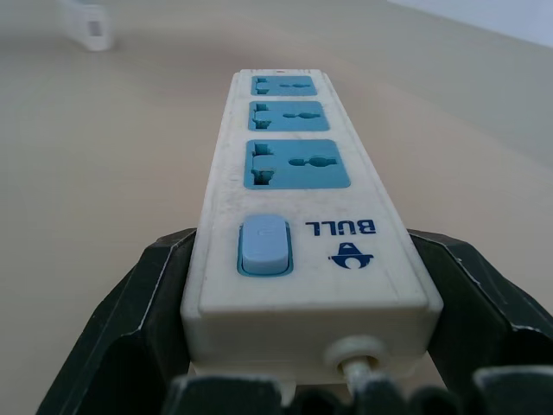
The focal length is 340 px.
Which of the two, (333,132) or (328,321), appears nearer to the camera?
(328,321)

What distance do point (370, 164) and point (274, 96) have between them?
0.219 feet

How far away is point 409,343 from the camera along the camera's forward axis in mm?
71

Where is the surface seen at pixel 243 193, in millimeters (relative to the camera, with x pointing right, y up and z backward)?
(-8, 4, -92)

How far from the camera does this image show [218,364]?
0.071 m

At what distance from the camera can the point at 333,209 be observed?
0.289ft

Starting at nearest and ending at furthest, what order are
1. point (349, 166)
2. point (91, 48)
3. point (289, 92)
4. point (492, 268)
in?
point (492, 268), point (349, 166), point (289, 92), point (91, 48)

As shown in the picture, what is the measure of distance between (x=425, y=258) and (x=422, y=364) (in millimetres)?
34

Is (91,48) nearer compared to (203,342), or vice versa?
(203,342)

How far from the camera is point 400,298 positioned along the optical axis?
2.65 inches

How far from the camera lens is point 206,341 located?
68 millimetres

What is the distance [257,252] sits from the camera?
73mm

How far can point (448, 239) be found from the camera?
0.078m

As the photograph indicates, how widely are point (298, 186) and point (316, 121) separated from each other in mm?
48

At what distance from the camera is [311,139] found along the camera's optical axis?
0.121m

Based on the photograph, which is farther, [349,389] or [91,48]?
[91,48]

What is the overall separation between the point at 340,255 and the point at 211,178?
0.154ft

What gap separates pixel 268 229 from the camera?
0.255 feet

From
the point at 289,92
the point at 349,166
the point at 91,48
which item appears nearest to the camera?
the point at 349,166

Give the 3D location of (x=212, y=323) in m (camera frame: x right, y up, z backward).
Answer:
(-0.012, -0.023, -0.066)

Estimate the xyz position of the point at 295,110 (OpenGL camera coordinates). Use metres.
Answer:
(0.010, 0.040, -0.141)
